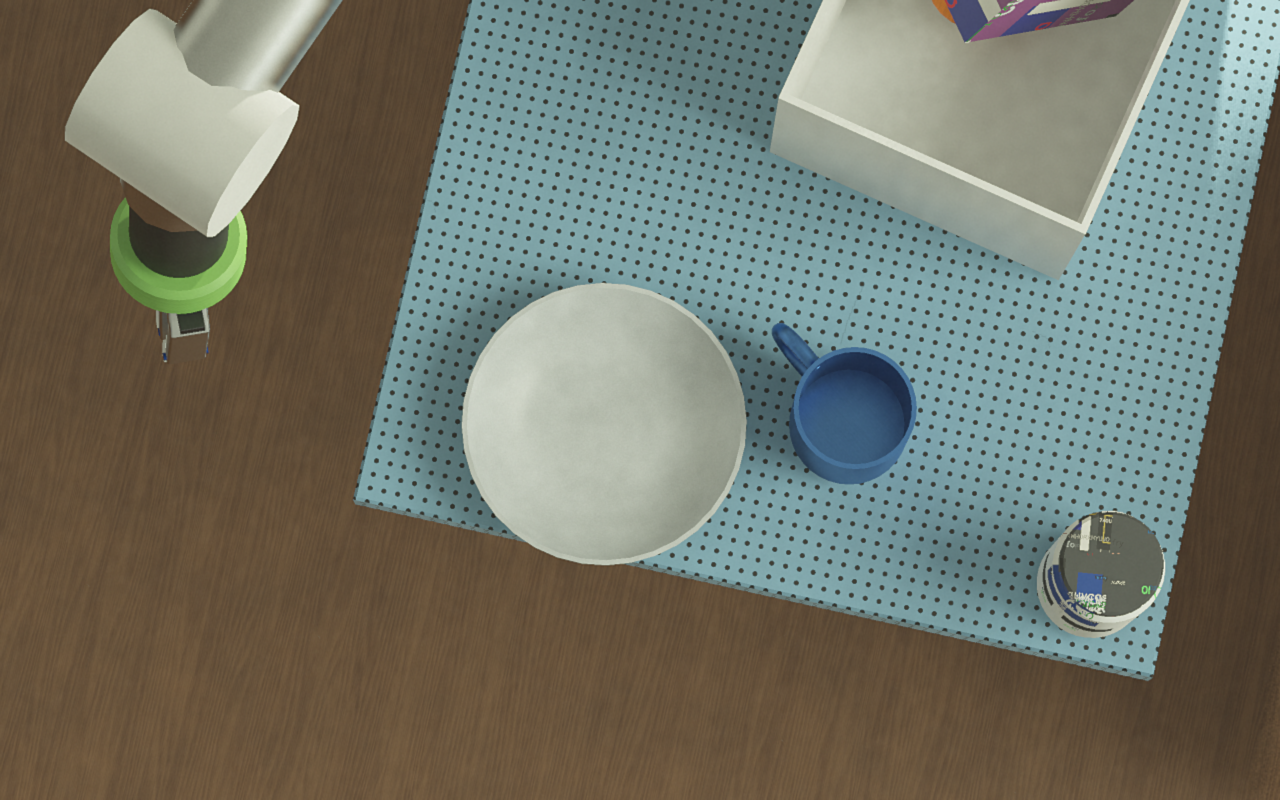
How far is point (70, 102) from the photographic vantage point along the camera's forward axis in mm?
3752

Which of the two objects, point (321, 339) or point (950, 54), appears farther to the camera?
point (321, 339)

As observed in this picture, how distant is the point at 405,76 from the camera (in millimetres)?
3756

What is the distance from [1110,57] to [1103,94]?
0.024 metres

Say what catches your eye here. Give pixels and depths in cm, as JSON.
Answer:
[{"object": "mug", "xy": [847, 409], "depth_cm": 289.4}]

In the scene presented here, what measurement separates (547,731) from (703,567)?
0.823 m

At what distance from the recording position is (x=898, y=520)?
2.889m

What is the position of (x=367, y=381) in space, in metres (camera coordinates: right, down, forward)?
(-0.220, -0.015, 3.721)

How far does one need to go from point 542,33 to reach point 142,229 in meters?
0.570

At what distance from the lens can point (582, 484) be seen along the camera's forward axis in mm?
2887

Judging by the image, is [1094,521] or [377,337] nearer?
[1094,521]

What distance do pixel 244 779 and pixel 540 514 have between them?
87.4cm

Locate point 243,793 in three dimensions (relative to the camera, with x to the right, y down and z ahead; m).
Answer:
(-0.316, 0.314, 3.675)

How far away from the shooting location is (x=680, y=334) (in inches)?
113.51

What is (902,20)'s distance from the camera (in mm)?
2929

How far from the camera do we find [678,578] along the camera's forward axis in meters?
3.700

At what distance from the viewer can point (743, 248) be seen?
2912mm
